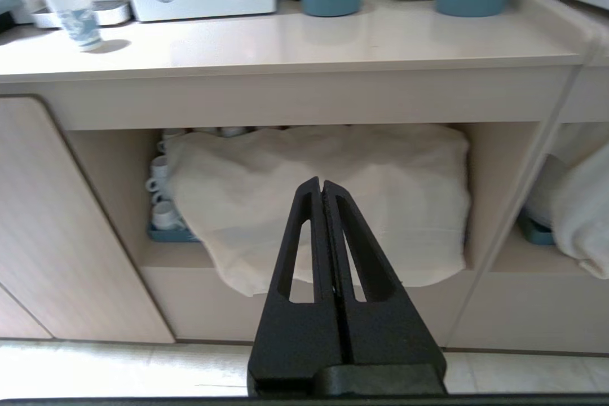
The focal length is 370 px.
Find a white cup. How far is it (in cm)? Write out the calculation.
Pixel: (165, 213)
Opposite edges: (168, 201), (168, 229)
Span in pixels = 229 - 201 = 28 px
True span ≈ 7.3 cm
Depth = focal length · true span / span in pixels = 370 · 7.3 / 28 = 96.5 cm
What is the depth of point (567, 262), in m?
0.84
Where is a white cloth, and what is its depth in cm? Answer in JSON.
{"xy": [395, 164], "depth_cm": 79.6}
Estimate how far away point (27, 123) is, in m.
0.62
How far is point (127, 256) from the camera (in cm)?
85.5
